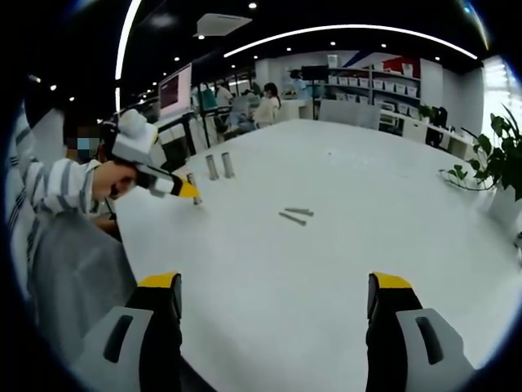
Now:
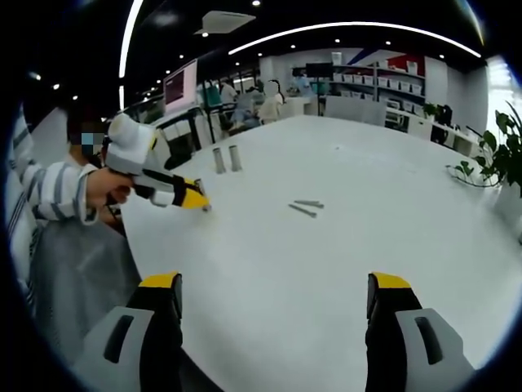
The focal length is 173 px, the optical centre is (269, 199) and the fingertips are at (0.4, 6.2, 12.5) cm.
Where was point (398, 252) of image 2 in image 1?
[389, 258]
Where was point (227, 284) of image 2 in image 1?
[221, 288]
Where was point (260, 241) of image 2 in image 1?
[252, 248]
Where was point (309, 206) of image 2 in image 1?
[300, 214]
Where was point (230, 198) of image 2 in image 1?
[223, 205]
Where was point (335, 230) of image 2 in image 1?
[325, 237]
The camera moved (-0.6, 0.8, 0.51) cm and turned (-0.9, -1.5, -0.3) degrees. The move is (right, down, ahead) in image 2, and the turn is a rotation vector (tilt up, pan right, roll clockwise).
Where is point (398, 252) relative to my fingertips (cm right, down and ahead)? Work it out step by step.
Match in image 1: (389, 258)
Lens distortion: too large to triangulate
Estimated depth ≈ 18.4 cm
Right of the camera ≈ 17.9 cm
Down from the camera ≈ 7.4 cm
From the fingertips = (right, down, depth) - fingertips = (17.9, 7.4, 18.4) - (0.4, 6.2, 12.5) = (17.5, 1.2, 5.9) cm
If I closed now, would that point be between the fingertips? no
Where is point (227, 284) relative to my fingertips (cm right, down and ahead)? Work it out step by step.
Match in image 1: (221, 288)
Lens distortion: too large to triangulate
Estimated depth ≈ 18.6 cm
Right of the camera ≈ -5.0 cm
Down from the camera ≈ 10.2 cm
From the fingertips = (right, down, depth) - fingertips = (-5.0, 10.2, 18.6) - (0.4, 6.2, 12.5) = (-5.4, 4.0, 6.1) cm
If I closed now, would that point be between the fingertips? no
